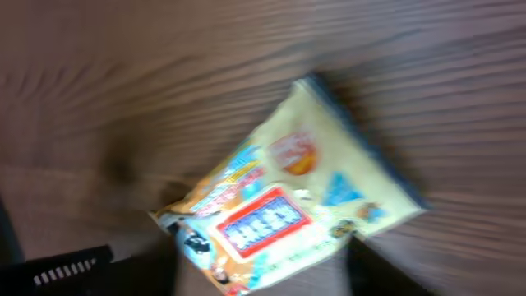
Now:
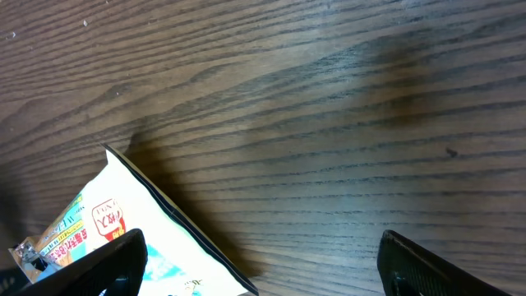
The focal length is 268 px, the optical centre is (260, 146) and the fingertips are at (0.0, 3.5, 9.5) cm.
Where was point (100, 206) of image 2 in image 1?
[278, 142]
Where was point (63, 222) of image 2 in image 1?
[229, 167]
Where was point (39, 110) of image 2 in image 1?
[196, 64]
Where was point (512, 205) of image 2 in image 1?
out of view
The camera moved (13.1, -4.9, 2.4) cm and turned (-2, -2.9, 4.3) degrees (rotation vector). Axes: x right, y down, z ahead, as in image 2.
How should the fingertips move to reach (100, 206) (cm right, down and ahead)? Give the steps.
Match in image 1: (278, 142)
Lens distortion: small
Without the rotation = (278, 142) rotated by (2, 2.9, -4.3) degrees = (291, 131)
Shift in x = 291 − 100 = 191 px
Pixels from centre = 291 − 260 = 31 px
Depth = (focal length × move right − pixels from centre × move ahead) / shift = (268 × 13.1 − 31 × 2.4) / 191 = (3510.8 − 74.4) / 191 = 3436.4 / 191 = 18.0 cm
Right of the camera ≈ -10.9 cm
Down from the camera ≈ 4.1 cm
From the fingertips = (right, down, depth) − fingertips = (-10.9, 4.1, 18.0) − (0.0, 3.5, 9.5) = (-10.9, 0.6, 8.5) cm
Between the fingers? no
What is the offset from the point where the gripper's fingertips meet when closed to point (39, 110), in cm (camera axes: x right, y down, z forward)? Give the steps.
Match in image 1: (196, 64)
Lens distortion: small
Without the rotation = (196, 64) rotated by (2, 2.9, -4.3) degrees = (203, 59)
Shift in x = 203 − 39 = 164 px
Pixels from centre = 203 − 260 = -57 px
Depth = (focal length × move right − pixels from centre × move ahead) / shift = (268 × 13.1 − (-57) × 2.4) / 164 = (3510.8 − (-136.8)) / 164 = 3647.6 / 164 = 22.2 cm
Right of the camera ≈ -18.5 cm
Down from the camera ≈ -3.1 cm
From the fingertips = (right, down, depth) − fingertips = (-18.5, -3.1, 22.2) − (0.0, 3.5, 9.5) = (-18.5, -6.6, 12.7) cm
Between the fingers? no
